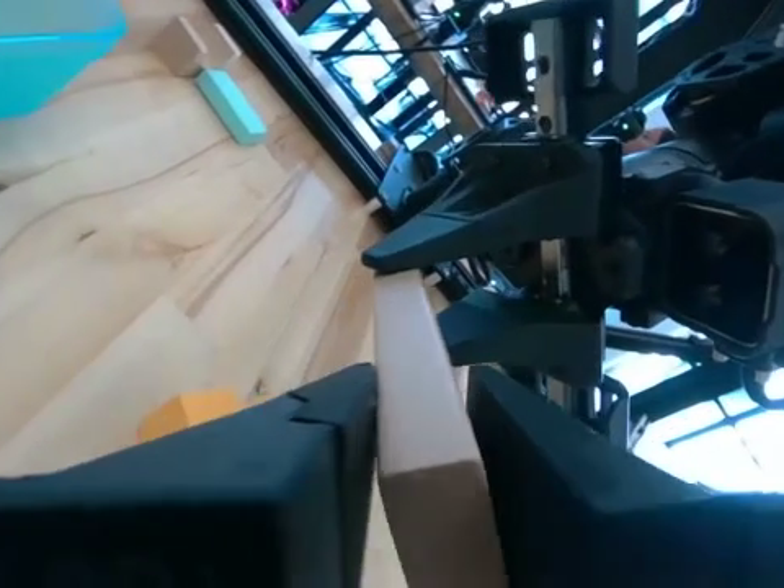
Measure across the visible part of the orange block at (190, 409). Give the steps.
Real size ≈ 4.1 cm
Edge pixels: (141, 425), (236, 395)
Size in pixels = sqrt((236 - 141)^2 + (425 - 395)^2) = 100 px
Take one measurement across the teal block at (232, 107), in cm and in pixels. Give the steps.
Real size ≈ 6.6 cm
Edge pixels: (207, 70), (257, 143)
Size in pixels = sqrt((257 - 207)^2 + (143 - 70)^2) = 88 px
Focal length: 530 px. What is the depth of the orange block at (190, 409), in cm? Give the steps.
Distance from the camera = focal length * real size / size in pixels = 530 * 4.1 / 100 = 21.7 cm
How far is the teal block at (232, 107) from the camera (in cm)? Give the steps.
Distance from the camera = focal length * real size / size in pixels = 530 * 6.6 / 88 = 39.8 cm
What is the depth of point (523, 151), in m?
0.186
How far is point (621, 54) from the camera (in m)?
0.167
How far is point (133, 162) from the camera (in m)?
0.310
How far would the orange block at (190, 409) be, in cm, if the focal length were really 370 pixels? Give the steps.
Distance from the camera = focal length * real size / size in pixels = 370 * 4.1 / 100 = 15.2 cm
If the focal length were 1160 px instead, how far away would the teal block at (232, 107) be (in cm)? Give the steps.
Distance from the camera = focal length * real size / size in pixels = 1160 * 6.6 / 88 = 87.0 cm
